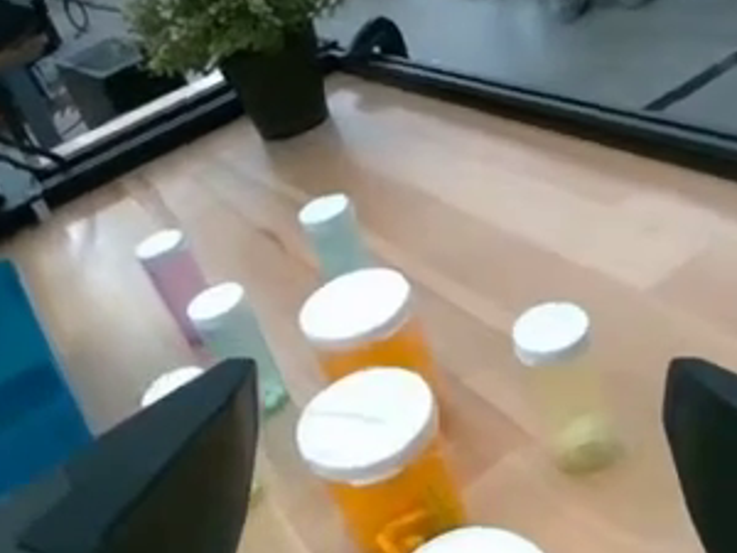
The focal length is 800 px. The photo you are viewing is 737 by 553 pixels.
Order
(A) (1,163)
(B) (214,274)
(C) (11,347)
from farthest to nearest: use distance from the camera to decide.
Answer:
1. (A) (1,163)
2. (B) (214,274)
3. (C) (11,347)

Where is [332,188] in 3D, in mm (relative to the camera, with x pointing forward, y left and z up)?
(608, 27, 68)

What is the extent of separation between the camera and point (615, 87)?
106.06 inches

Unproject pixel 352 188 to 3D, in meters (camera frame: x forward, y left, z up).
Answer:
(0.597, 0.011, 0.067)

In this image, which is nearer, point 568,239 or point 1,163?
point 568,239

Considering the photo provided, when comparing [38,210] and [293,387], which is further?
[38,210]

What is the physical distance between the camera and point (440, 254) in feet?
1.578

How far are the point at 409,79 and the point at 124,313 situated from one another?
34.4 cm

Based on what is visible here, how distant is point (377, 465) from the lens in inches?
9.92

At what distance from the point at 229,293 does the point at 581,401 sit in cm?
17.2

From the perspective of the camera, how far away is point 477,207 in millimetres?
513

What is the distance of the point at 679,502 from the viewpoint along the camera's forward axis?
28.3 centimetres

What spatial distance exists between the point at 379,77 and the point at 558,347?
0.550m

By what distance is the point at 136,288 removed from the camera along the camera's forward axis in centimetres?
56.8

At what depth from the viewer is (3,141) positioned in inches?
27.77

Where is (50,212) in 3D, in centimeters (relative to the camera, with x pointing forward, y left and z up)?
(75.2, 29.9, 6.1)

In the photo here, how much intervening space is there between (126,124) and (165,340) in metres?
0.412

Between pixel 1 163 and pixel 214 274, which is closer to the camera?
pixel 214 274

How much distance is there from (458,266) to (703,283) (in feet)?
0.455

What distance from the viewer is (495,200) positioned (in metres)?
0.515

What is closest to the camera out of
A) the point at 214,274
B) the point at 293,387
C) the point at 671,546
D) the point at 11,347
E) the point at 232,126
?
the point at 671,546

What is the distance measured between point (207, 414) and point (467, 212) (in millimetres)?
439

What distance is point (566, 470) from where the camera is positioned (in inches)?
12.18
